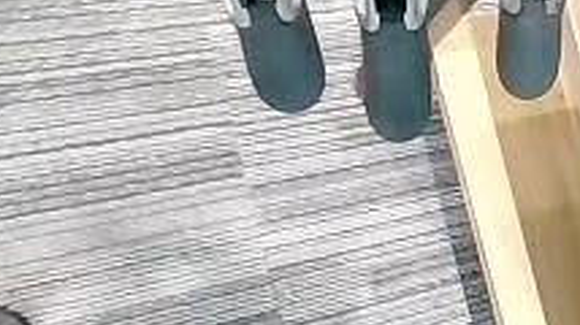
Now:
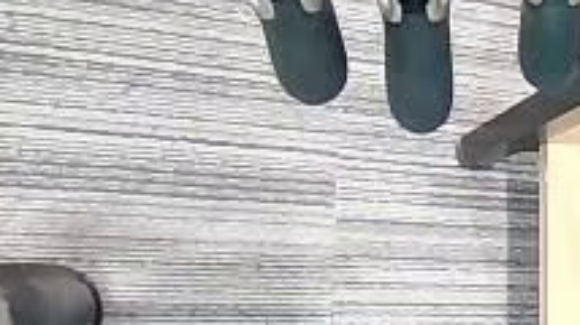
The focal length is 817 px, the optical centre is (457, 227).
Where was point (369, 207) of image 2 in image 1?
[281, 166]
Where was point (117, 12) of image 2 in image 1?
out of view
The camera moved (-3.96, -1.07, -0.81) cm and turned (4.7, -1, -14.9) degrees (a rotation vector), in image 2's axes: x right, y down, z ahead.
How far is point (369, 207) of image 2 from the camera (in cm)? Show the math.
In image 1: (281, 166)
Lens distortion: small
With the camera's turn undone = (281, 166) rotated by (-4.7, 1, 14.9) degrees = (309, 192)
Shift in x = 309 - 369 = -60 px
Pixels from centre = 309 - 457 = -148 px
Depth = (focal length * move right - pixels from centre * move ahead) / shift = (817 * (-3.96) - (-148) * (-0.81)) / (-60) = (-3235.32 - 119.88) / (-60) = -3355.2 / (-60) = 55.9 cm
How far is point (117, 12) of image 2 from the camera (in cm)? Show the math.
In image 1: out of view, so can't triangulate
Depth by eye ~ 51.0 cm
